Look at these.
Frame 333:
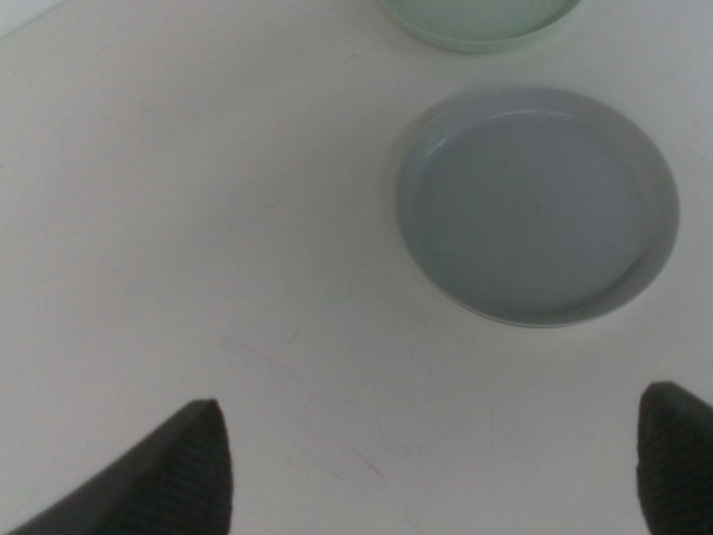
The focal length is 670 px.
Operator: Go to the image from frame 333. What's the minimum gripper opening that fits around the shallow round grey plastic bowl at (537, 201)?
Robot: Approx. 181 mm.
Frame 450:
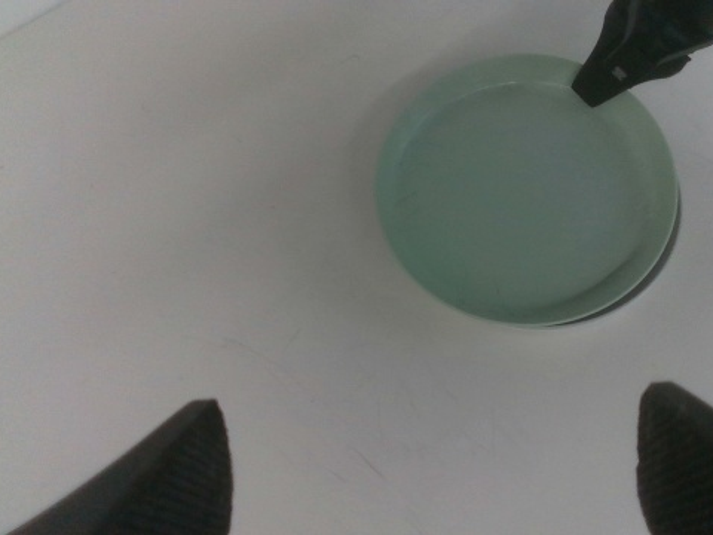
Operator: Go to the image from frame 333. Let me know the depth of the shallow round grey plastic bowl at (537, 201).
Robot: Approx. 452 mm.
